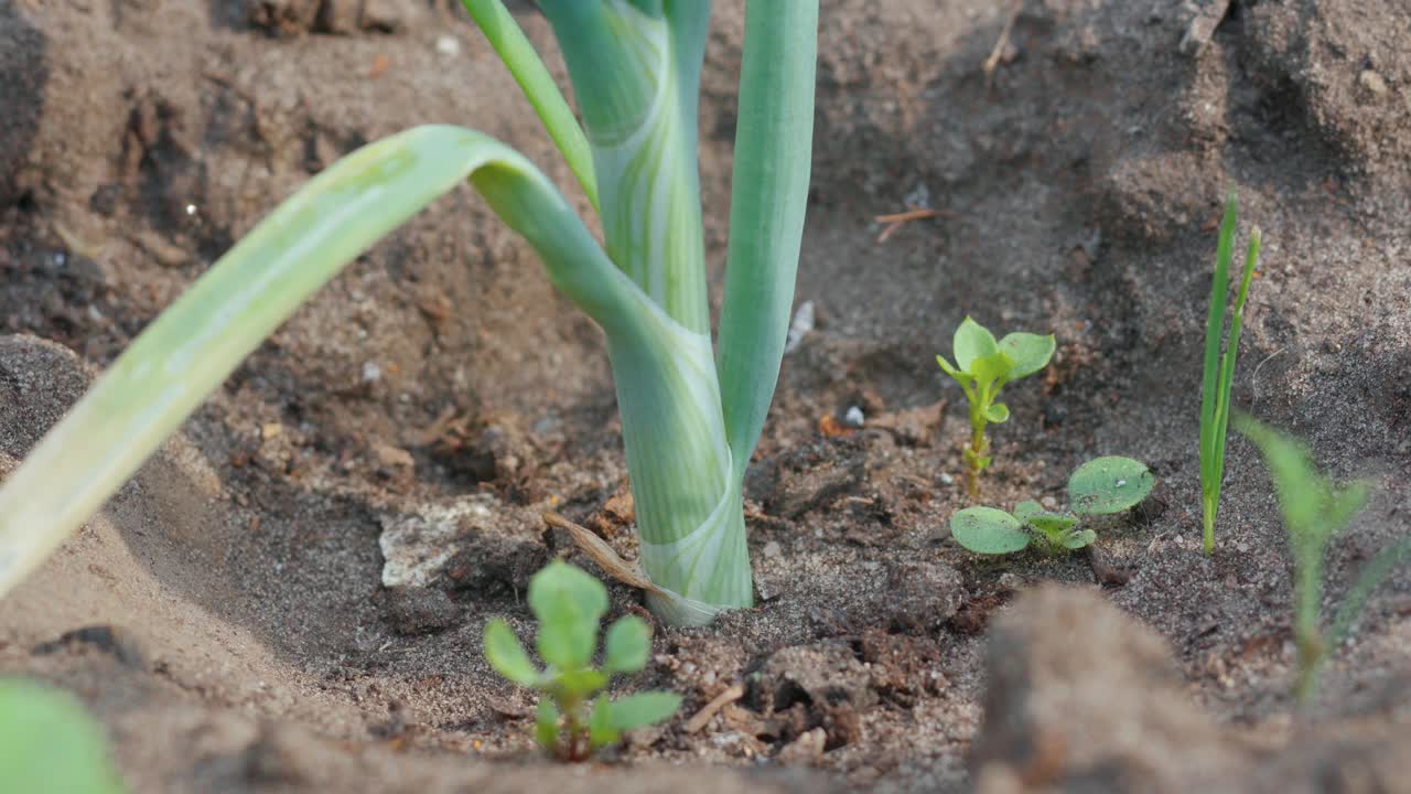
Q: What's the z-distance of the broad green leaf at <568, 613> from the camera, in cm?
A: Approx. 24.1 cm.
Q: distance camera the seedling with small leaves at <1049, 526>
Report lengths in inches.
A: Approx. 12.0 in.
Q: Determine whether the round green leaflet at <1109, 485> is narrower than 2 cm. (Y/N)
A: Y.
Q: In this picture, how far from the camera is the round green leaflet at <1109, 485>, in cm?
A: Approx. 30.7 cm.
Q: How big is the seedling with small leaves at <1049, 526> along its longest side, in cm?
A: Approx. 3.6 cm.
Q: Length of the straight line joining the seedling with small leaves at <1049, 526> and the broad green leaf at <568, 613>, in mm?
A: Approx. 104 mm.
